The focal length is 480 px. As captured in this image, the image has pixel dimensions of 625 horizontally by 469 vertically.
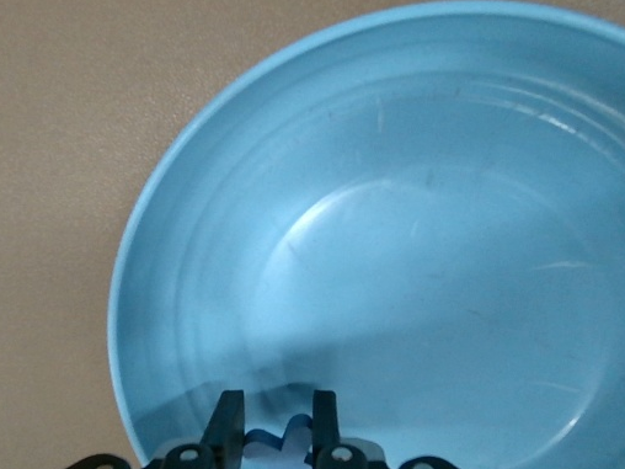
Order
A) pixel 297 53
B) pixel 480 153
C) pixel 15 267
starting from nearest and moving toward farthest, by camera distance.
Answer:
pixel 297 53
pixel 480 153
pixel 15 267

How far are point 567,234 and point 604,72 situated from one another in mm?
48

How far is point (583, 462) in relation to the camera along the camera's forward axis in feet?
0.521

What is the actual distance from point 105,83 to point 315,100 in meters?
0.070

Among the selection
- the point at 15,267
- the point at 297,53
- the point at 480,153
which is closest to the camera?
the point at 297,53

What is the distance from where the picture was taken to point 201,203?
0.148 m

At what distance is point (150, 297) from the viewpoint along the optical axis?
15.0cm

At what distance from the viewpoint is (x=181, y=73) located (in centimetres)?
15.2

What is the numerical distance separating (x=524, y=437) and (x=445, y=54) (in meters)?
0.128

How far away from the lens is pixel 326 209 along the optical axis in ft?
0.500

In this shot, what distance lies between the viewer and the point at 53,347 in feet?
0.576

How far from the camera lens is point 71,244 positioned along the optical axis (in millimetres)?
166

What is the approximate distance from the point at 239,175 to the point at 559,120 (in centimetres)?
9.4

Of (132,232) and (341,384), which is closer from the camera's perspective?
(132,232)

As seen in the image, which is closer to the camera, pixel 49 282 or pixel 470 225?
pixel 470 225

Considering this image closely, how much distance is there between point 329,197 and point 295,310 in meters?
0.040

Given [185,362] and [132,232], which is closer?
[132,232]

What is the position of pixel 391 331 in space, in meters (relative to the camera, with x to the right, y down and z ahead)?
(0.027, 0.033, 0.159)

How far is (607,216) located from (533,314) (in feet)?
0.122

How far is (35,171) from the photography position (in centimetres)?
16.2

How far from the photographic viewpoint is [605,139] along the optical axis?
0.136m

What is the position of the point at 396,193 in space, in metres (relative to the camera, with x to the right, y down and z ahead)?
(0.026, -0.013, 0.150)

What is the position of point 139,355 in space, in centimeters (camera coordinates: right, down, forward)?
(-5.6, 3.9, 15.1)
